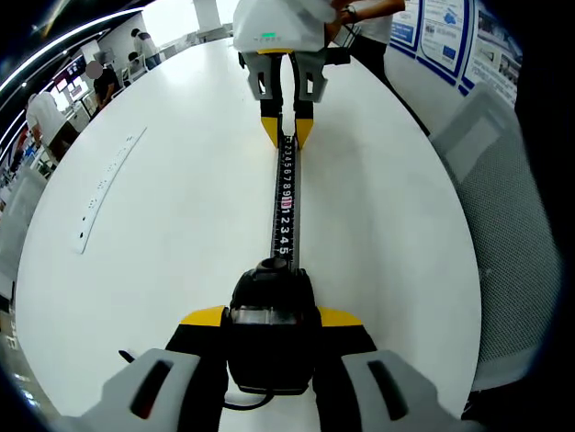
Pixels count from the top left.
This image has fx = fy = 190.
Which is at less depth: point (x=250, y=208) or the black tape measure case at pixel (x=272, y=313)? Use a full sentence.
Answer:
Between point (x=250, y=208) and the black tape measure case at pixel (x=272, y=313), the lens is nearest to the black tape measure case at pixel (x=272, y=313).
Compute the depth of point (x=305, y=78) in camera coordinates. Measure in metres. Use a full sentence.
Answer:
The estimated depth of point (x=305, y=78) from the camera is 0.163 metres.
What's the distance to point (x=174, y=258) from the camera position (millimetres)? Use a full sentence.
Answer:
Seen from the camera, point (x=174, y=258) lies at a depth of 168 millimetres.
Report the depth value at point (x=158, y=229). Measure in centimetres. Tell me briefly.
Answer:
Along the camera's viewing axis, point (x=158, y=229) is 18.5 centimetres out.
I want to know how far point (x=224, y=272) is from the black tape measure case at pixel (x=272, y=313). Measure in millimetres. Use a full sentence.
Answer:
The actual distance between point (x=224, y=272) and the black tape measure case at pixel (x=272, y=313) is close to 102 millimetres.
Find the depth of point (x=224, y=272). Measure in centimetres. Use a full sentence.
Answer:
From the viewpoint of this photo, point (x=224, y=272) is 16.3 centimetres away.
